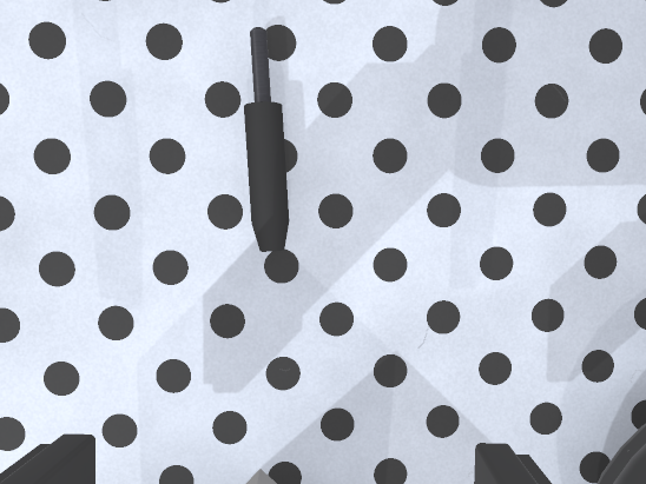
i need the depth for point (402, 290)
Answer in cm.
12.8 centimeters

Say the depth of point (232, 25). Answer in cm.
12.4 centimeters

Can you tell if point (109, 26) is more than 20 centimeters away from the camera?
No

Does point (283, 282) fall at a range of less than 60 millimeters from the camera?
No

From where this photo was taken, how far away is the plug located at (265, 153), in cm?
11.7 centimeters

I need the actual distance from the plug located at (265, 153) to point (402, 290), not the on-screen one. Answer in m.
0.049 meters

